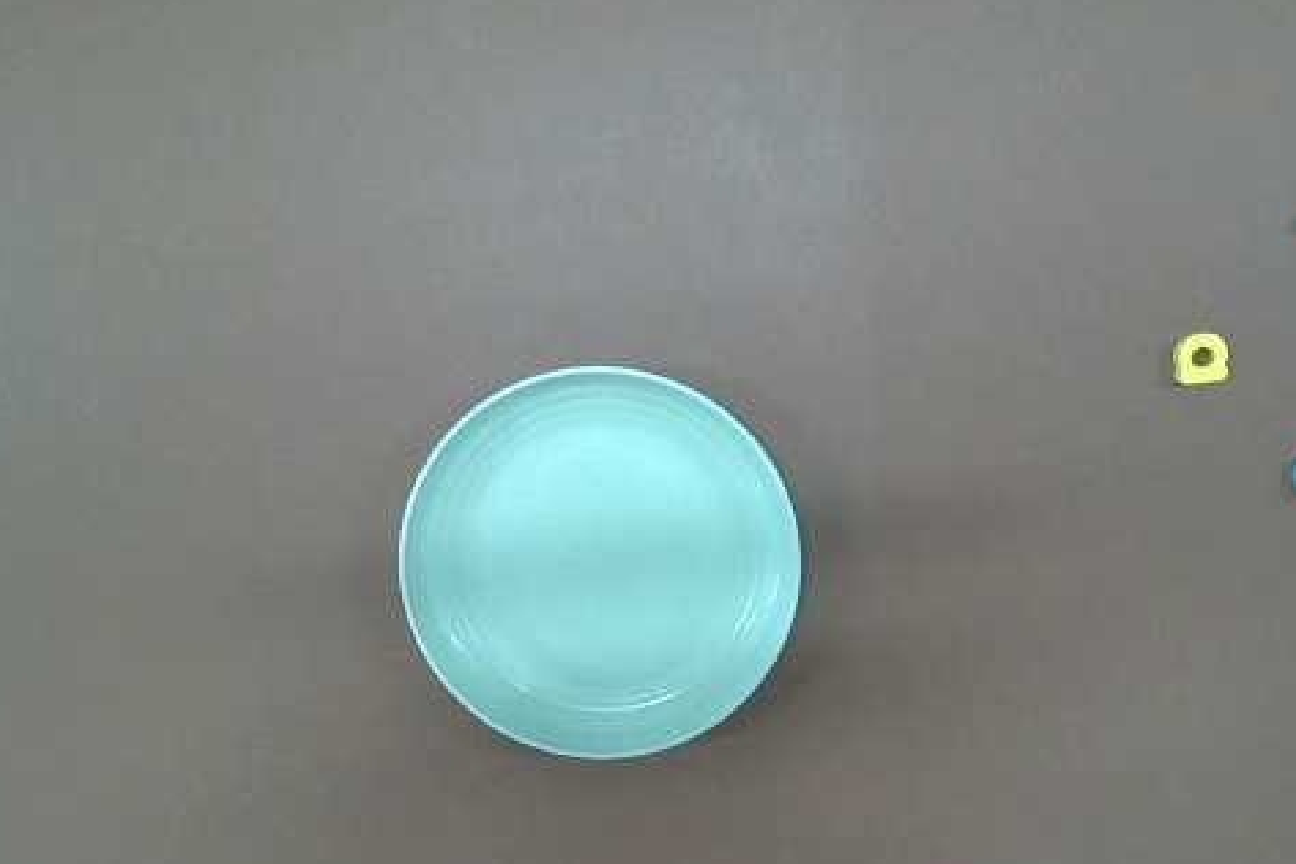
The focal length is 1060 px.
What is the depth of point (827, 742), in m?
0.564
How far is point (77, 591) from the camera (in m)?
0.547
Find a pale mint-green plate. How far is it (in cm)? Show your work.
Position in the image: (597, 534)
Edges: (400, 563), (799, 563)
Size in the image = 799 - 400 = 399 px
True size: about 19.5 cm
Depth = focal length * true size / size in the image = 1060 * 19.5 / 399 = 51.8 cm
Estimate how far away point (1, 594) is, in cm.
54.7
